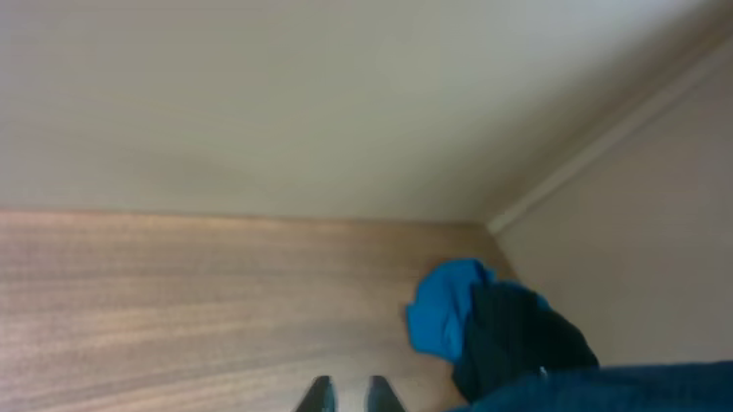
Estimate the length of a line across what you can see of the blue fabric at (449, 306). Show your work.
Actual size ≈ 9.5 cm
Edge pixels: (417, 291), (467, 315)
Apparent size = √((467 - 417)² + (315 - 291)²) = 55 px
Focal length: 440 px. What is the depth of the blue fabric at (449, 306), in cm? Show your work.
Distance from the camera = focal length × actual size / apparent size = 440 × 9.5 / 55 = 76.0 cm
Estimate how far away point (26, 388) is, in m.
0.39
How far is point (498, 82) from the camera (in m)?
0.59
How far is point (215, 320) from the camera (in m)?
0.53
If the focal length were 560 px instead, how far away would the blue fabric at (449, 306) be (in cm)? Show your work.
Distance from the camera = focal length × actual size / apparent size = 560 × 9.5 / 55 = 96.7 cm
